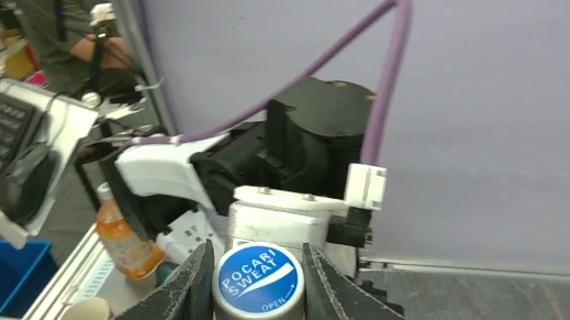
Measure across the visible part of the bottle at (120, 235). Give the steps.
Physical size ≈ 15.8 cm
Opposite edges: (100, 210), (150, 273)
Size in the image = √((150 - 100)² + (273 - 210)²) = 80 px
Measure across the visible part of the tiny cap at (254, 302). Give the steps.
Physical size ≈ 1.9 cm
Opposite edges: (214, 302), (303, 302)
Size in the image = 303 - 214 = 89 px
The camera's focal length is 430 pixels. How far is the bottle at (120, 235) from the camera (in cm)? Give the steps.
Distance from the camera = focal length × physical size / size in the image = 430 × 15.8 / 80 = 84.9 cm
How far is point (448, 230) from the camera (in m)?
0.770
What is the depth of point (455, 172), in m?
0.689
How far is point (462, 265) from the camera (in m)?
0.763
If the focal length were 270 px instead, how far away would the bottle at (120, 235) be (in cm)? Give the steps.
Distance from the camera = focal length × physical size / size in the image = 270 × 15.8 / 80 = 53.3 cm
